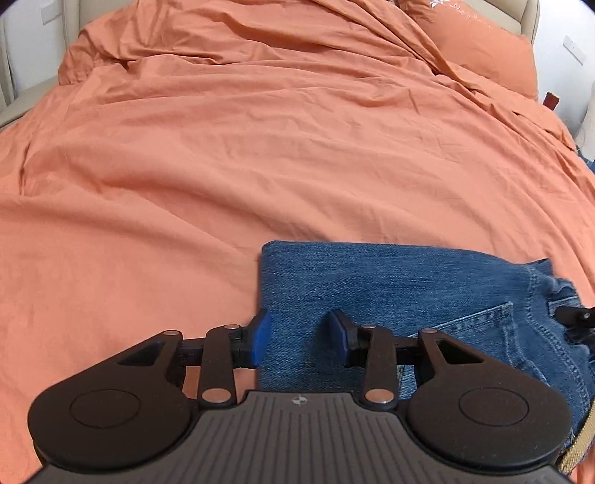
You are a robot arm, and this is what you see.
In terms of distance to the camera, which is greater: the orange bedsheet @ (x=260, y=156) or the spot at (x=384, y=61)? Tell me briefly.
The spot at (x=384, y=61) lies farther out.
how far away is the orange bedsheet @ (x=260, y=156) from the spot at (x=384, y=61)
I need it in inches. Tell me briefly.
I'd say 18.5 in.
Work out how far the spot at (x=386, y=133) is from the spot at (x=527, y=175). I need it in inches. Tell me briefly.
About 10.7 in, straight-line.
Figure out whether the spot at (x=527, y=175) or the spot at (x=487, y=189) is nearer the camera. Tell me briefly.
That would be the spot at (x=487, y=189).
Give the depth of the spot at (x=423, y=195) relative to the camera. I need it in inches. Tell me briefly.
Looks like 10.3 in.
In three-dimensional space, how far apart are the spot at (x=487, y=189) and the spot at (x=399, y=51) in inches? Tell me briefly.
Roughly 18.2 in in a straight line.
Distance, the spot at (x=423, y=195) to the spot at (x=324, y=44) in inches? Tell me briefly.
Approximately 17.6 in.
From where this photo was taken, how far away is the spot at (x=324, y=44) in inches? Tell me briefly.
I'd estimate 18.9 in.
